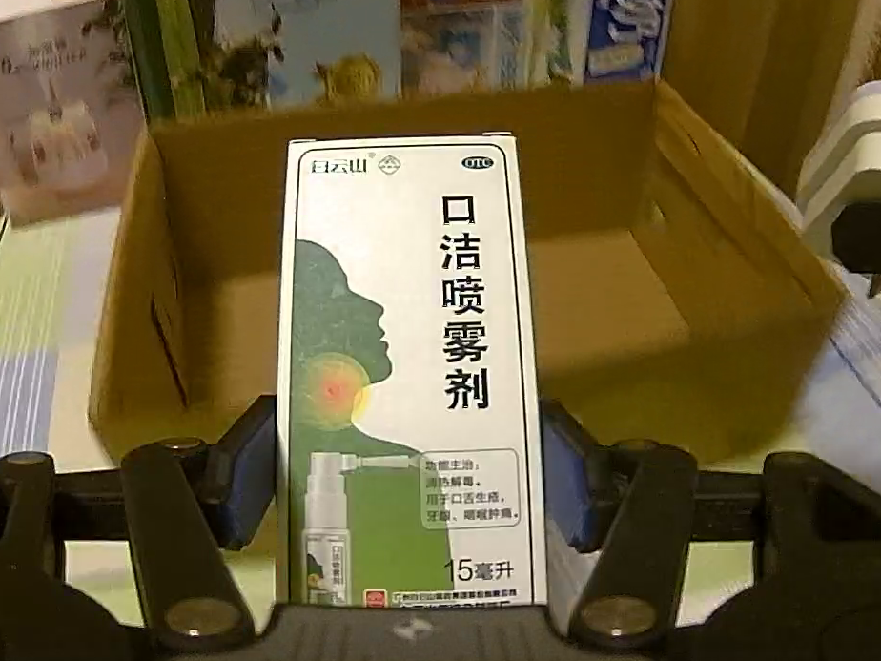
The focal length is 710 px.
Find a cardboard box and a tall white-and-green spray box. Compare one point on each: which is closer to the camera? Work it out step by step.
Cardboard box: at (681, 308), depth ≈ 45.7 cm
Tall white-and-green spray box: at (406, 356), depth ≈ 14.2 cm
Depths: 14.2 < 45.7
Answer: tall white-and-green spray box
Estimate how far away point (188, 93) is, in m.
0.51
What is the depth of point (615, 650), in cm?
5.7
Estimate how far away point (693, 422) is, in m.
0.32
